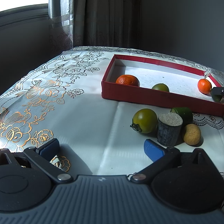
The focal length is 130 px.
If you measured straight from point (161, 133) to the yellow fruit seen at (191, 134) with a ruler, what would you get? 45mm.
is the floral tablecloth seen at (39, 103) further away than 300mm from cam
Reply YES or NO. NO.
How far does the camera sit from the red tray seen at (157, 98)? 206mm.
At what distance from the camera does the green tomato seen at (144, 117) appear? 154mm.
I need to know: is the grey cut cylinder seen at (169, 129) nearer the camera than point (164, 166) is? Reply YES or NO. NO.
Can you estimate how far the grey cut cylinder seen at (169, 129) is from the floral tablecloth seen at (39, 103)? 212mm.
